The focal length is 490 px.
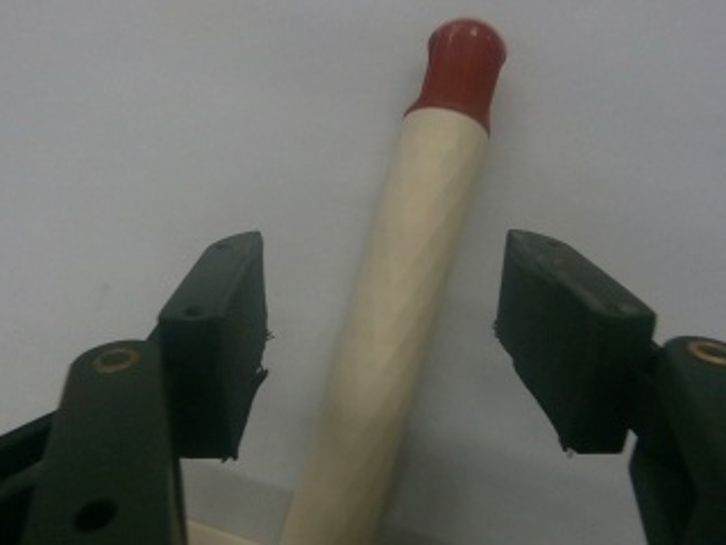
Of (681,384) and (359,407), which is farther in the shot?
(359,407)

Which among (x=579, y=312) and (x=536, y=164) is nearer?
(x=579, y=312)

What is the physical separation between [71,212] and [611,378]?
150 mm

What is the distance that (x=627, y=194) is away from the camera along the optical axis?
0.15m

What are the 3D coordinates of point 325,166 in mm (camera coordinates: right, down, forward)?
(-11, -32, 149)

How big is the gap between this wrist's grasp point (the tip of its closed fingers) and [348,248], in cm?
3.5

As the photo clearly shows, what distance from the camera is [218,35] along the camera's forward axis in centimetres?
16.1

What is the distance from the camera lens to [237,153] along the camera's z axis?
0.15 m

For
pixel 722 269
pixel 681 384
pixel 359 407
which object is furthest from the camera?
pixel 722 269

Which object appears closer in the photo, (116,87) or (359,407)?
(359,407)

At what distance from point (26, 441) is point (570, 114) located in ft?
0.51

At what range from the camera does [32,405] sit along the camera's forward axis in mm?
135

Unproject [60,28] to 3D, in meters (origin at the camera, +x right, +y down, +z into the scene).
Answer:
(-0.102, -0.082, 0.162)

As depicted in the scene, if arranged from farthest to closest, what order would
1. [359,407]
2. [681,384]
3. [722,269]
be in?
[722,269] → [359,407] → [681,384]

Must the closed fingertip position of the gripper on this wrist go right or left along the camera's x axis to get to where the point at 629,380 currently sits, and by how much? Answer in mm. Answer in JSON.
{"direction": "right", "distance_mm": 35}

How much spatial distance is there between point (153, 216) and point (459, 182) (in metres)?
0.09

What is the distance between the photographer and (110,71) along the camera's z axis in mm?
158

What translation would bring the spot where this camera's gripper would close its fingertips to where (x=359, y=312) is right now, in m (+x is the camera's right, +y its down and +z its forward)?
(-0.006, 0.004, 0.013)

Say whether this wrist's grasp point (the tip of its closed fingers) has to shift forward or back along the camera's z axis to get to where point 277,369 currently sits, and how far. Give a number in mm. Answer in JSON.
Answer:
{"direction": "forward", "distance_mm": 24}

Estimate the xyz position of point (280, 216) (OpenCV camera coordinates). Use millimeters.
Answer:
(-25, -17, 146)

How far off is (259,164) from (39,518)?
11.9cm

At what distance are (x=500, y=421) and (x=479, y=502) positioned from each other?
0.02 metres

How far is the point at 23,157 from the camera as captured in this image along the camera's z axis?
0.15 meters

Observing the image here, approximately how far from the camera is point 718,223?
144mm

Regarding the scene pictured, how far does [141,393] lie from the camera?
63 mm

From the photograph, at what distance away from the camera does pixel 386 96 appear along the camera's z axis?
154 millimetres

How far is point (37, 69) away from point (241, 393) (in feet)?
0.48
